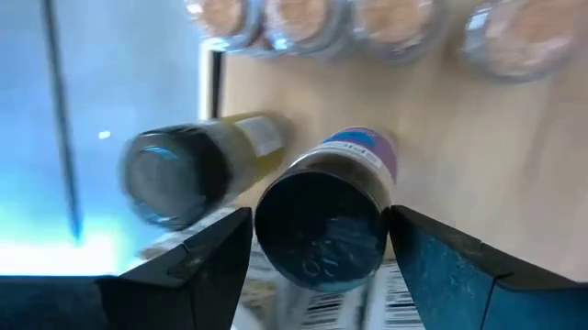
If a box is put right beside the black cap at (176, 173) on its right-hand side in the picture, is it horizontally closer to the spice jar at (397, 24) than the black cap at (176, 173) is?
Yes.
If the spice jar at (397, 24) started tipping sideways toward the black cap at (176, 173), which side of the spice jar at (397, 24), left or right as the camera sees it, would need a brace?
Left.
